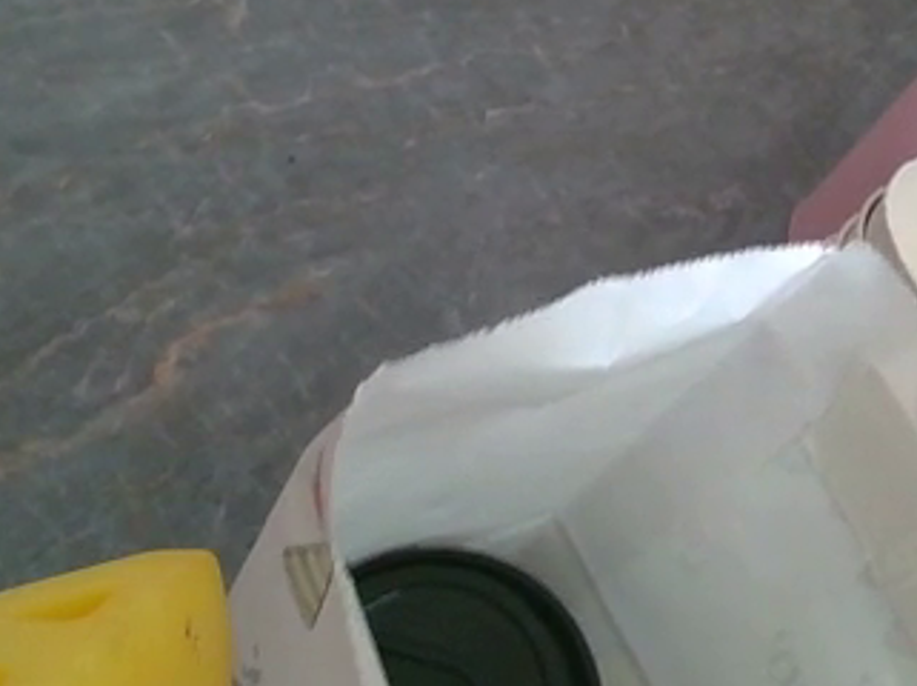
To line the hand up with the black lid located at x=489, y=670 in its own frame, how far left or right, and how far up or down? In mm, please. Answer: 29 left, 154 down
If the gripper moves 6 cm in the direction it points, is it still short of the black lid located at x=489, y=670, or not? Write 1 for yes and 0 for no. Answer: 1
